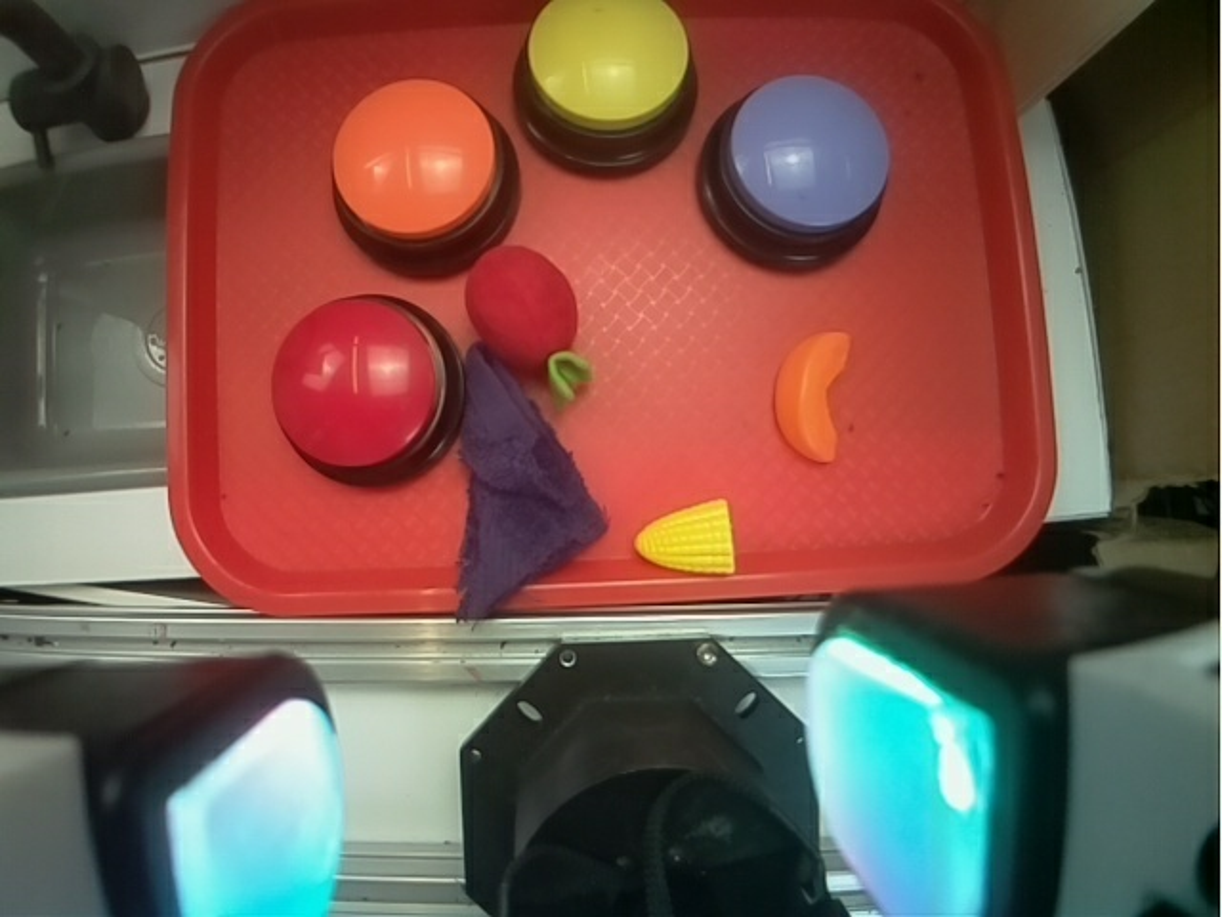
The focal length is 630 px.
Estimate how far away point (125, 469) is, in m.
0.293
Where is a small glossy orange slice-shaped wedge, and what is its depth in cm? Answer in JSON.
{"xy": [814, 398], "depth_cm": 28.3}
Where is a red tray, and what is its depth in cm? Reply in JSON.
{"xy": [955, 383], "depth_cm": 30.0}
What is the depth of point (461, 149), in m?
0.264
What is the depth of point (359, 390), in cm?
26.2
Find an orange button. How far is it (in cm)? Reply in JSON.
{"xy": [415, 163], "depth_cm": 26.3}
